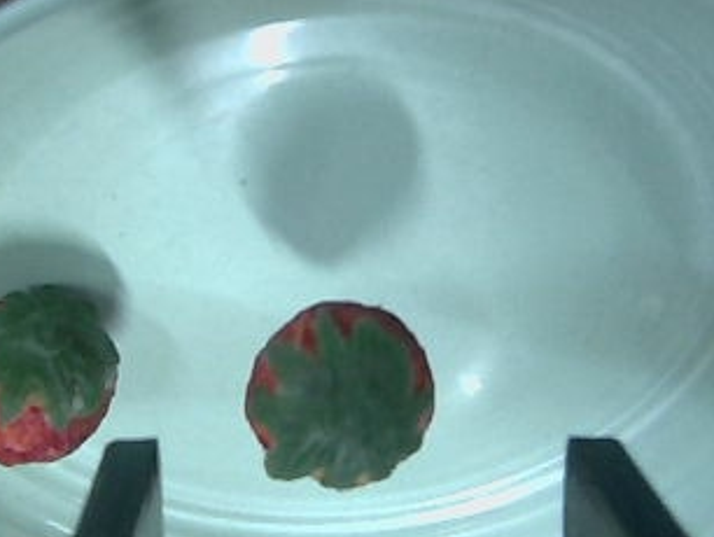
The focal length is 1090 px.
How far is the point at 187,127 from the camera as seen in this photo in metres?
0.176

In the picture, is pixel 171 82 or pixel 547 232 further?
pixel 547 232

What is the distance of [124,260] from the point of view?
7.78 inches

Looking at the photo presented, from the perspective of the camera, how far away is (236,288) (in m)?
0.207

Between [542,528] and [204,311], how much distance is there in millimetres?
104

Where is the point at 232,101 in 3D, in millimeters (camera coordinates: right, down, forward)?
(-20, -27, 172)

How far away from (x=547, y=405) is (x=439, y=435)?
0.081 ft

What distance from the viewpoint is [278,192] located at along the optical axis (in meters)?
0.190

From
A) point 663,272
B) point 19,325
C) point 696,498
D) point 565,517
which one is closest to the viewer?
point 565,517

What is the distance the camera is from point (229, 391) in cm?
22.9

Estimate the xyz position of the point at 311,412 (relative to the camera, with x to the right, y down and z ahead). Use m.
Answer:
(-0.008, 0.024, 0.183)

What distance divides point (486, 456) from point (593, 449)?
0.108 meters

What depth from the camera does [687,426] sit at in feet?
0.781

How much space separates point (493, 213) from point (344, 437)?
49 millimetres

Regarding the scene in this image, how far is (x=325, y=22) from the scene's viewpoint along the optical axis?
0.160 metres

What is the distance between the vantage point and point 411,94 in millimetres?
176

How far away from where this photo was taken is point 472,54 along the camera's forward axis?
16.9 cm

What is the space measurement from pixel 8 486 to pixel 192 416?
0.140 ft

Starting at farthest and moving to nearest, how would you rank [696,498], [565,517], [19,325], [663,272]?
[696,498] > [663,272] > [19,325] > [565,517]

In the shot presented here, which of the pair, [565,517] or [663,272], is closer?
[565,517]

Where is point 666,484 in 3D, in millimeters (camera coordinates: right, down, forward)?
(68, 47, 248)

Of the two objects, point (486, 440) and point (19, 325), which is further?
point (486, 440)

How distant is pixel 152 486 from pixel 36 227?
0.069 meters
